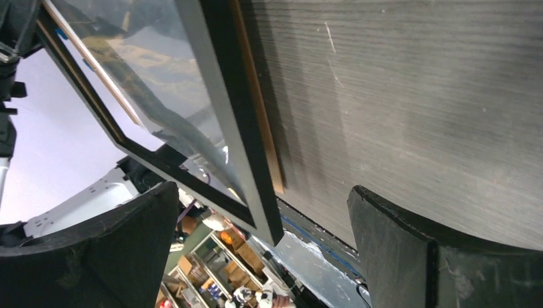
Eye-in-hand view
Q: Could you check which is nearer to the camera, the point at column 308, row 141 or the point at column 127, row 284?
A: The point at column 127, row 284
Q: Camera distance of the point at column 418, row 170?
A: Approximately 0.166m
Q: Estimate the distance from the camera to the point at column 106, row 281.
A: Approximately 0.082m
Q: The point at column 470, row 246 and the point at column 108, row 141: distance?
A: Approximately 0.961m
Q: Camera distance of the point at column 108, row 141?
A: Approximately 0.863m
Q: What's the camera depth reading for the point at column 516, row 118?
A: Approximately 0.108m
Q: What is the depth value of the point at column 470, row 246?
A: Approximately 0.070m
